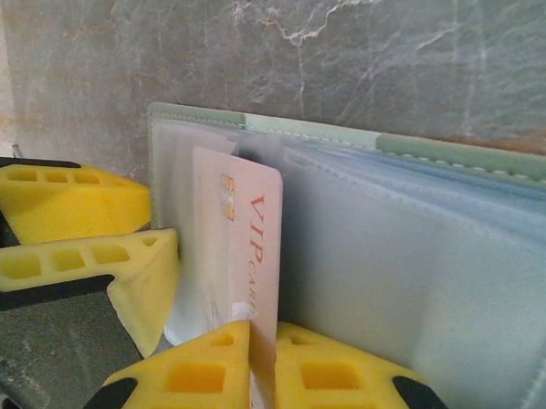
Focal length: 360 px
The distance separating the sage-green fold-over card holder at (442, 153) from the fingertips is 0.062 meters.
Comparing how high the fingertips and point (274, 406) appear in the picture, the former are higher.
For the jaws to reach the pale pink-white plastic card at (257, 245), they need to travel 0.002 meters left, 0.025 meters up and 0.007 meters forward.
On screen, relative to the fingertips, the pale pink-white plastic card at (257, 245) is higher.
